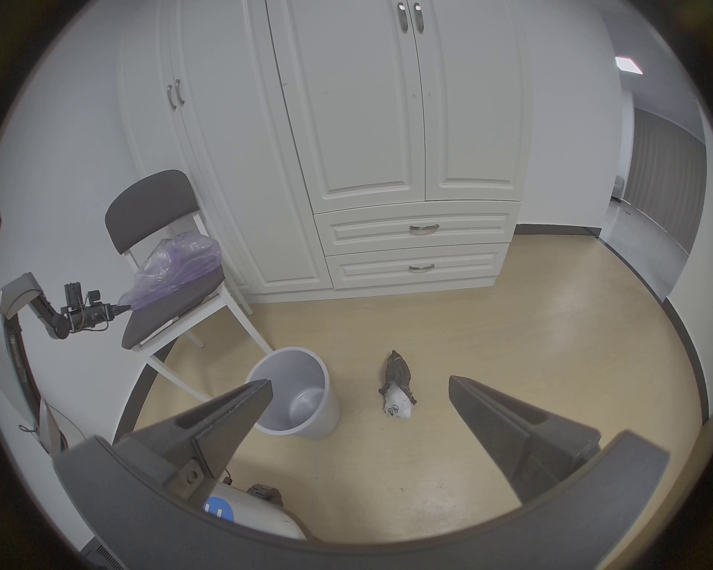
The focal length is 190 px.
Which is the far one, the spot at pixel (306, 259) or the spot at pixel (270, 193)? That's the spot at pixel (306, 259).
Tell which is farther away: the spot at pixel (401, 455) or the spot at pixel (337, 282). The more distant is the spot at pixel (337, 282).
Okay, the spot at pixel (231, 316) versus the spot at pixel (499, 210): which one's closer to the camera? The spot at pixel (499, 210) is in front.
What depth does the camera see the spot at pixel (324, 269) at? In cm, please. It's about 83.6 centimeters away.
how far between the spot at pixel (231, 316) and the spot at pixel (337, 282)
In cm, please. Around 66.4 centimeters, point to point.
